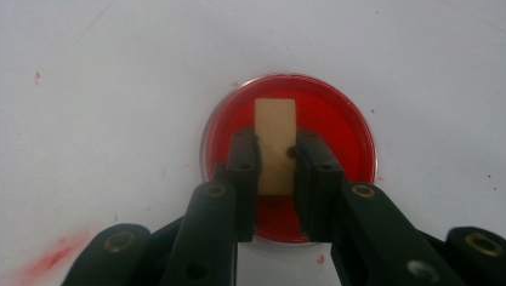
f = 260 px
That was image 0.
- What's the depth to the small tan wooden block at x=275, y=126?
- 9.6 centimeters
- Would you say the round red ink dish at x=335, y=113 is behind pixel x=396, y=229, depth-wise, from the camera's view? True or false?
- True
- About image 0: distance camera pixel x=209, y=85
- 13.8 centimeters
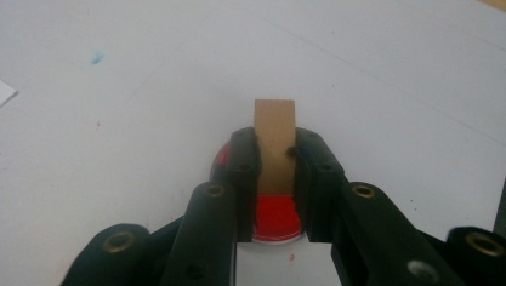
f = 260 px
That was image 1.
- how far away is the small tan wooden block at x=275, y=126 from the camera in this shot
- 10.0 centimeters
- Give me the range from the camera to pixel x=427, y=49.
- 24.9 centimeters
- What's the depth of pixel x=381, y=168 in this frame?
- 20.1 centimeters
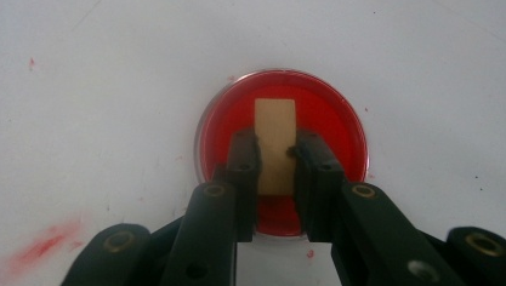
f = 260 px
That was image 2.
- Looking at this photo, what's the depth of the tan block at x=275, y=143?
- 9.5 centimeters
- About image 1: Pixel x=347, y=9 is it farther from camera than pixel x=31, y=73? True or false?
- True
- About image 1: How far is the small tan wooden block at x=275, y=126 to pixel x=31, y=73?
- 21.6 centimeters
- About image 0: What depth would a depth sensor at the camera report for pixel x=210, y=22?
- 14.6 centimeters
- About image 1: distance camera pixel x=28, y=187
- 17.5 centimeters
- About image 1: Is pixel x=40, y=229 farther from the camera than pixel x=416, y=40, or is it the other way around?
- Pixel x=416, y=40
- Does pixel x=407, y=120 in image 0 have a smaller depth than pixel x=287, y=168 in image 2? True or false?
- False
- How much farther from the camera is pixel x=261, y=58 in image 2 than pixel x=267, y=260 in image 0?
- 2.3 centimeters
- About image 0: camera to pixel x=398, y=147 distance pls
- 13.7 centimeters
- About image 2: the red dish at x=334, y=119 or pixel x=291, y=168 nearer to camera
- Pixel x=291, y=168
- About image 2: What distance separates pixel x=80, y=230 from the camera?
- 11.8 centimeters
